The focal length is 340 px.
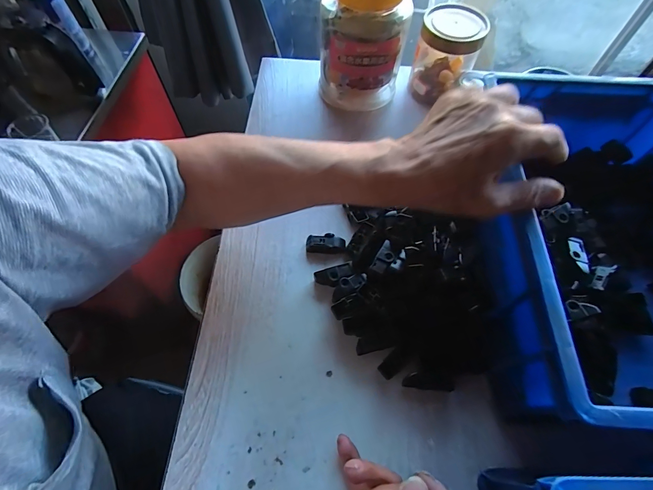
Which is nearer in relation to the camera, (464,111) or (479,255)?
(464,111)

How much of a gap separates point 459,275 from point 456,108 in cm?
16.3

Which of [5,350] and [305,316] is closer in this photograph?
[5,350]

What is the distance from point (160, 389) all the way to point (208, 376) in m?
0.253

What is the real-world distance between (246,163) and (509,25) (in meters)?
2.333

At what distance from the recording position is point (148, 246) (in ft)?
0.980

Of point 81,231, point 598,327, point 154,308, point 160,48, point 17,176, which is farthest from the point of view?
point 154,308

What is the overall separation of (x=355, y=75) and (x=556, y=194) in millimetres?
308

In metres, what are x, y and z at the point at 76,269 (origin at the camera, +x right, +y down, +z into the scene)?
(-0.185, 0.018, 0.254)

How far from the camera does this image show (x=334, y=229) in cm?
42.8

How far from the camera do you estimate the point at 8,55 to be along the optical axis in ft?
1.704

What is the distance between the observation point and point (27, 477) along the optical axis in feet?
0.728

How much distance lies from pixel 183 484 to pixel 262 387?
0.101 meters

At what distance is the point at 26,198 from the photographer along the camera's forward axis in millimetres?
201

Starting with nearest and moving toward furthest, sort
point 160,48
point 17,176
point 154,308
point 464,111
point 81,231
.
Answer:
point 17,176 < point 81,231 < point 464,111 < point 160,48 < point 154,308

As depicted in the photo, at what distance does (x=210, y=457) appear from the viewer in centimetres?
30.9

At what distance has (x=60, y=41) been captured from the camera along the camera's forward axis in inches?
19.82

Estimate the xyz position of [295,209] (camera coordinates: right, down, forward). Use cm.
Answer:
(-3.0, -3.5, 33.0)

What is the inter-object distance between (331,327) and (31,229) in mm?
261

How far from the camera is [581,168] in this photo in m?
0.432

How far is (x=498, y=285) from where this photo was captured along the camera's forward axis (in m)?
0.328

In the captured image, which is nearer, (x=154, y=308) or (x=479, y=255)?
(x=479, y=255)

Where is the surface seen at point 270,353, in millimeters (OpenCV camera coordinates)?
(-58, 112, 354)
